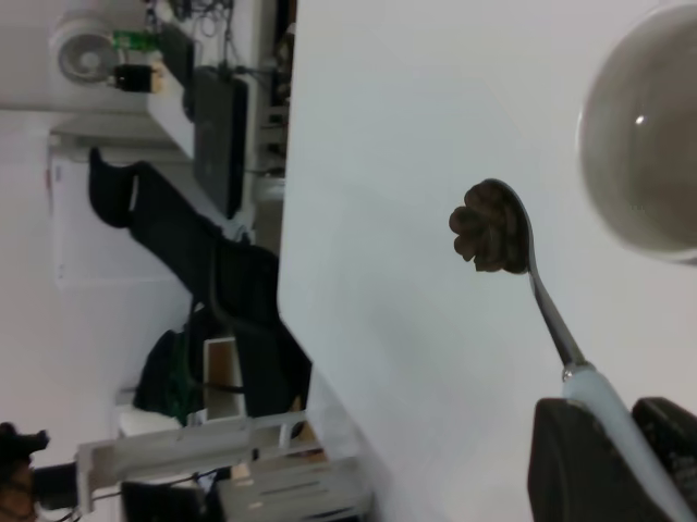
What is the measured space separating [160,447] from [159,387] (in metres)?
1.617

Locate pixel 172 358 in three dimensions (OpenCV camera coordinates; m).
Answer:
(-0.779, 0.418, 3.049)

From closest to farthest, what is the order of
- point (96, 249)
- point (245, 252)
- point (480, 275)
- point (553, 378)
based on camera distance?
1. point (553, 378)
2. point (480, 275)
3. point (245, 252)
4. point (96, 249)

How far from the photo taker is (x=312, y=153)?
71.9 cm

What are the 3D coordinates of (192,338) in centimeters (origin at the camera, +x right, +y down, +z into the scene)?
(-68.3, 32.5, 301.6)

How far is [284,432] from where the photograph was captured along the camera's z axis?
170.5 centimetres

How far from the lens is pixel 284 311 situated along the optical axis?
0.846 meters

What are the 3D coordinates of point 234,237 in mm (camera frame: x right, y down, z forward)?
(-391, -108, 2399)

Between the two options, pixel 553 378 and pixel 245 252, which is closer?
pixel 553 378

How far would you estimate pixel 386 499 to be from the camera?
1267 mm

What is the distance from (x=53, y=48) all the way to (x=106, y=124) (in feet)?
1.281

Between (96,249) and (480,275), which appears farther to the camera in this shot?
(96,249)

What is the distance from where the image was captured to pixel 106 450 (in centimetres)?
148.2

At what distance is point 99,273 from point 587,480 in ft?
9.978

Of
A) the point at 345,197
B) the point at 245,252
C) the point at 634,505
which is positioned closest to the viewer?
the point at 634,505

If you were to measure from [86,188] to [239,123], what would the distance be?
1.747 meters

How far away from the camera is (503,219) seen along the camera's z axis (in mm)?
163

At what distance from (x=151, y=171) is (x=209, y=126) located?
118.0 centimetres

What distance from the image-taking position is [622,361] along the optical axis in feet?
1.102

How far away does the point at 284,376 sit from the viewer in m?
2.031

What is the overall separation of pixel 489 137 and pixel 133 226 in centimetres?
236.5

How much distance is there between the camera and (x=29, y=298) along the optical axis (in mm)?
2943

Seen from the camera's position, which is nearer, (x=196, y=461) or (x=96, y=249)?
(x=196, y=461)
